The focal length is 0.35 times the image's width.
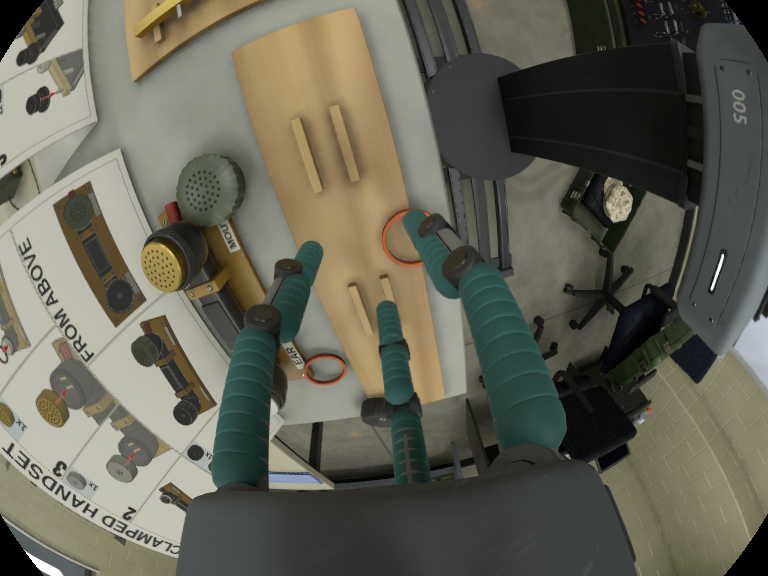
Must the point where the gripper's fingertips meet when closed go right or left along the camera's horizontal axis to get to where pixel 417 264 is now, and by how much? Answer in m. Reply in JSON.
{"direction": "right", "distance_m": 0.036}

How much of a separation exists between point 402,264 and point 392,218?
42 millimetres

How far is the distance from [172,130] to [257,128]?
3.63 inches

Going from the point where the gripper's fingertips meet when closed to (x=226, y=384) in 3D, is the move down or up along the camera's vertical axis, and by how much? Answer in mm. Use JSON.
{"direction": "down", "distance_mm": 40}

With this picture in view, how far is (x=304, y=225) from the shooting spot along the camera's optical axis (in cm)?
20.8

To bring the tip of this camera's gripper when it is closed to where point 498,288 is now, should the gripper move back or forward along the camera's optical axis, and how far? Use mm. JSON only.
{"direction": "back", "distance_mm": 95}

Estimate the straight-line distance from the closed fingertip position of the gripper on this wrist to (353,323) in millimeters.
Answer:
110

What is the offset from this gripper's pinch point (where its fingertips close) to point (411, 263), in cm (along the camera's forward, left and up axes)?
(6.1, -3.1, 1.0)

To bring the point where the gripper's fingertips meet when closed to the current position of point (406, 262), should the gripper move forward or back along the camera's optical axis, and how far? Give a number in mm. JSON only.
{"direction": "forward", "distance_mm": 62}

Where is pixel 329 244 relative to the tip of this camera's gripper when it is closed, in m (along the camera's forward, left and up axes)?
(0.052, 0.038, 0.026)

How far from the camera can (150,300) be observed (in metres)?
0.198

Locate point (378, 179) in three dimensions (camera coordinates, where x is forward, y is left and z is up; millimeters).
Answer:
(193, 4, 83)

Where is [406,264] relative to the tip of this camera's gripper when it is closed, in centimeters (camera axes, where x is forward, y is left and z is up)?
(6.0, -2.7, 0.9)

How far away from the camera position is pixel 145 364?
190mm

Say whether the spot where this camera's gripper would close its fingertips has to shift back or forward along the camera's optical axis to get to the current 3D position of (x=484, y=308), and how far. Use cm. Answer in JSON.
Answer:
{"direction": "back", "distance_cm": 9.9}

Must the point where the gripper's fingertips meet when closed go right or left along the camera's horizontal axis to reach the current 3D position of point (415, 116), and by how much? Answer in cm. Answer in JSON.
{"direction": "right", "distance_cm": 3.2}

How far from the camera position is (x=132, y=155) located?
0.511ft

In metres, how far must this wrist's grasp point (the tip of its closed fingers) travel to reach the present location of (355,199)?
0.069

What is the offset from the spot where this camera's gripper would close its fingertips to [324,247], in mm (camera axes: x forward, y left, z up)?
(53, 42, 23)
